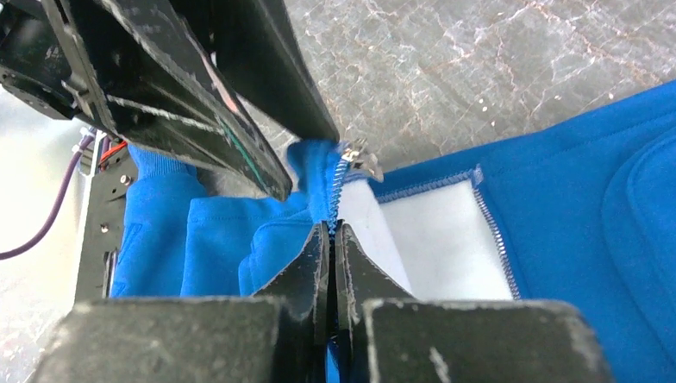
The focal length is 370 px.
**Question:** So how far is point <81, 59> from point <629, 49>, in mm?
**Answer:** 298 mm

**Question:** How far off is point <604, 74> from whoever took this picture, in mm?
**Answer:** 234 mm

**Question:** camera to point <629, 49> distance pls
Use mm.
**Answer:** 234 mm

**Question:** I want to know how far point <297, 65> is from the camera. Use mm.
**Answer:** 160 mm

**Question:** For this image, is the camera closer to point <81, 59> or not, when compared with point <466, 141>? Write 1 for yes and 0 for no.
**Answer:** 1

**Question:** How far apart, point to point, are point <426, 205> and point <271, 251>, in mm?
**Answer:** 112 mm

